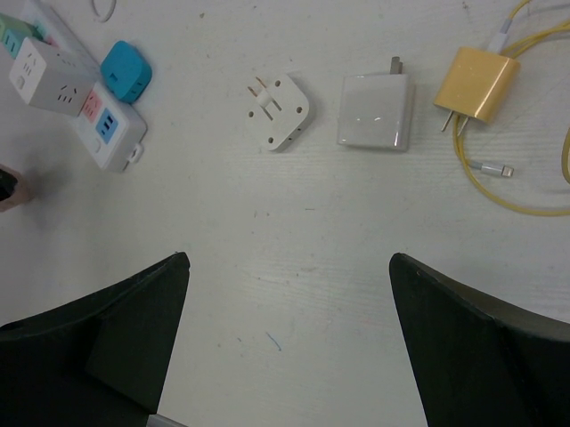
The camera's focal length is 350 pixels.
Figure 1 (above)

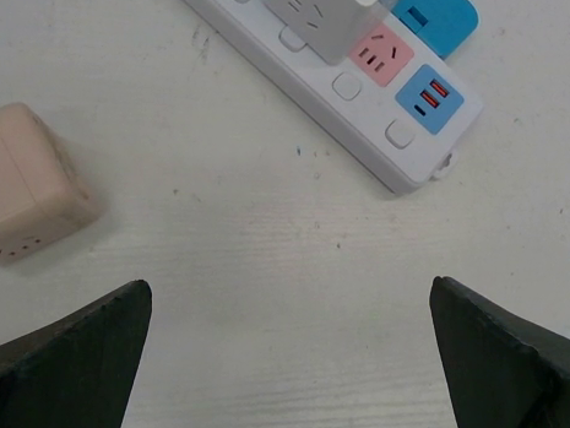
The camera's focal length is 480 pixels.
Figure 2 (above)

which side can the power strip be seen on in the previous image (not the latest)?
left
